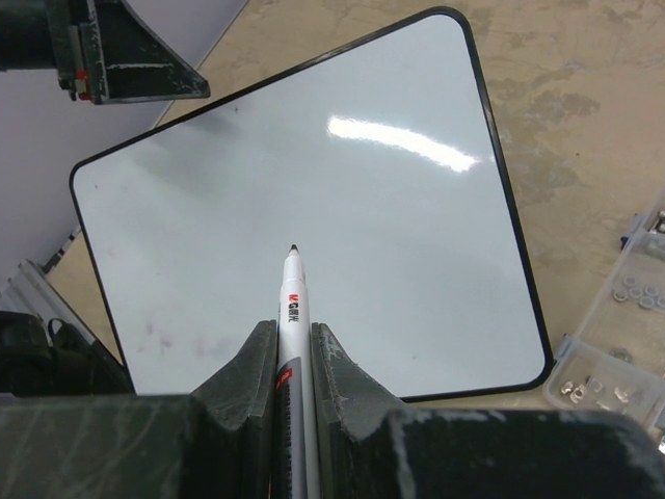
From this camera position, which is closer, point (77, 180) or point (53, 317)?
point (77, 180)

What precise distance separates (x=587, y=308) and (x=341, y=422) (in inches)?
15.32

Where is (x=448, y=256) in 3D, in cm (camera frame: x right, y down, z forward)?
(9.0, 0.5, 36.0)

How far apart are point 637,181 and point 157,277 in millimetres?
460

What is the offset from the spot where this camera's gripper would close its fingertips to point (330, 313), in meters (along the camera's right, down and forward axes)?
(0.010, 0.028, 0.249)

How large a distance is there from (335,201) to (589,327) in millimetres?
235

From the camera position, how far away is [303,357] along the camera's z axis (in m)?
0.117

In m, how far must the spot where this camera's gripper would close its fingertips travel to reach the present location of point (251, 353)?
0.042

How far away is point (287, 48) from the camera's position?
0.691m

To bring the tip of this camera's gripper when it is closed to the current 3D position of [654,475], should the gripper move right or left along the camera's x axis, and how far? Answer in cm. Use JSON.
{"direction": "right", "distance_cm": 3.5}

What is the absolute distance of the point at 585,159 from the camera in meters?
0.445

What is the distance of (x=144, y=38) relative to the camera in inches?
12.02

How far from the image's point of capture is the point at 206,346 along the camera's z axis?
44.3cm

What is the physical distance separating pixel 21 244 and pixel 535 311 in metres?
0.773

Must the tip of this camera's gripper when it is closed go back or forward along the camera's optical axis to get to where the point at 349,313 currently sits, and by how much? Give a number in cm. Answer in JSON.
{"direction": "forward", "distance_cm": 24.4}

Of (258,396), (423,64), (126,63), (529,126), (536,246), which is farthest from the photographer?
(529,126)

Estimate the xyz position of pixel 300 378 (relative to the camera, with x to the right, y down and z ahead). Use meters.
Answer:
(-0.008, 0.032, 0.109)

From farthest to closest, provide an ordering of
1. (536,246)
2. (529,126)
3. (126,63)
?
(529,126) > (536,246) > (126,63)

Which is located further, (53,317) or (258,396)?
(53,317)

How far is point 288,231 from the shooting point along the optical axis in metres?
0.397

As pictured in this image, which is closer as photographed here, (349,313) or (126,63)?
(126,63)

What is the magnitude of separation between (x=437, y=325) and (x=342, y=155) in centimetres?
15.9

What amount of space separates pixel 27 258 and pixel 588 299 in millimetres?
816

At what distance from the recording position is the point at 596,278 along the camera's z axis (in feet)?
1.311

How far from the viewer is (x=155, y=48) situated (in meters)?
0.312

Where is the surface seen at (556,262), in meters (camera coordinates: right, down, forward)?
(0.200, 0.012, 0.417)

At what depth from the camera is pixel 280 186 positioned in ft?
1.291
